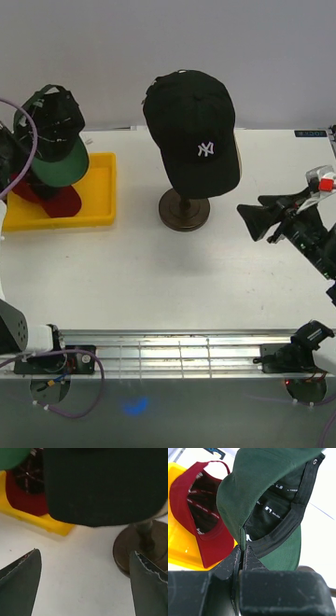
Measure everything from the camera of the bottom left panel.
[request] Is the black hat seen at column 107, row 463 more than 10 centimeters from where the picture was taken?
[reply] yes
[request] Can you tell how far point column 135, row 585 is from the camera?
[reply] 12.7 centimeters
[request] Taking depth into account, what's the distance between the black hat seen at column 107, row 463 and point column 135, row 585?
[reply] 13.4 centimeters
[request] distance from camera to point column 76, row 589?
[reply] 53.9 centimeters
